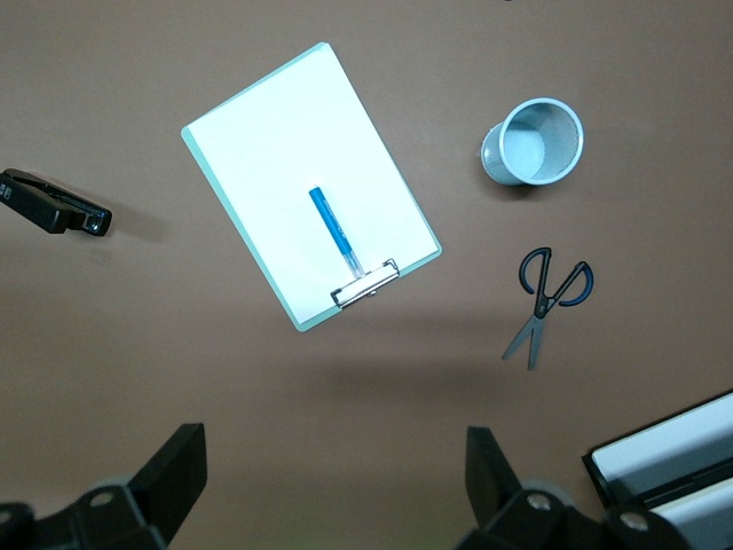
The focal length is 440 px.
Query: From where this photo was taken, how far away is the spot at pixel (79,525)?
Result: Estimated at 9.7 centimeters.
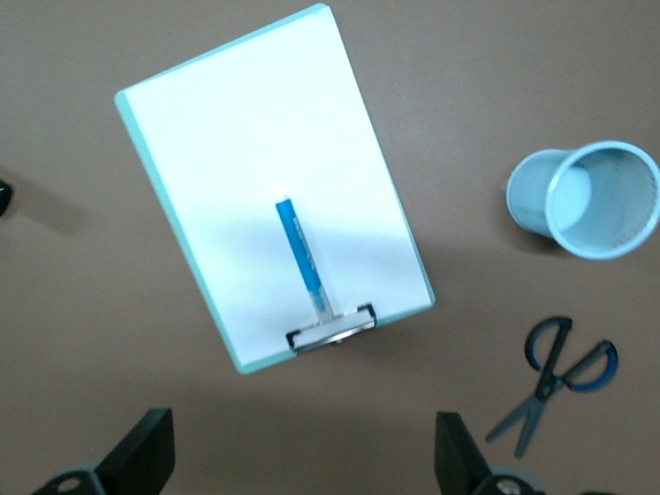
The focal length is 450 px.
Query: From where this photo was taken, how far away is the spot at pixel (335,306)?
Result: Estimated at 45.6 centimeters.
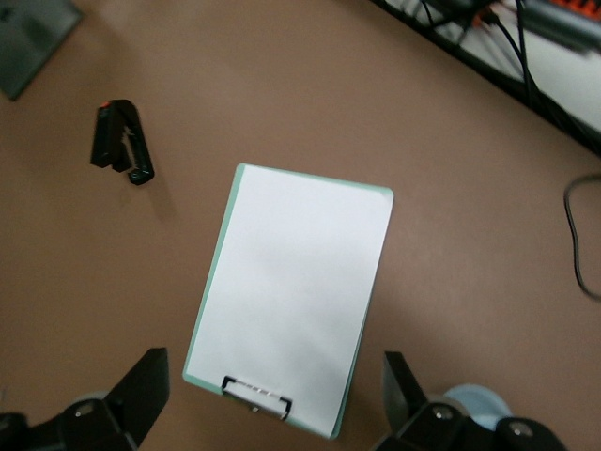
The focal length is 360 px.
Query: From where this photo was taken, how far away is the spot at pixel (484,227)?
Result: Estimated at 41.5 centimeters.
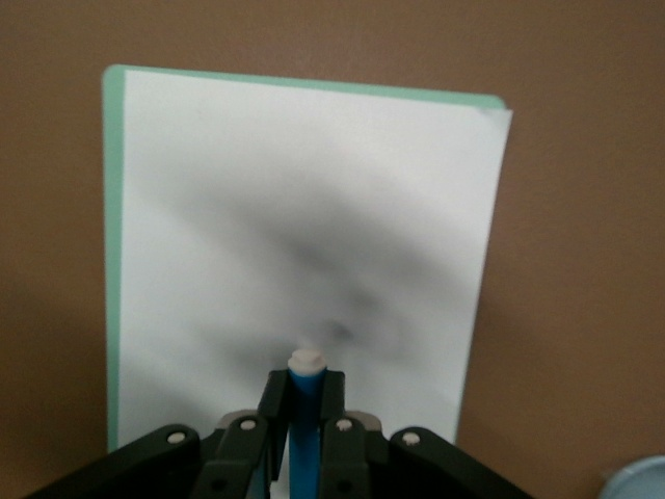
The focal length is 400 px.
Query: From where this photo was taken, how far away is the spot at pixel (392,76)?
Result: Estimated at 21.7 centimeters.
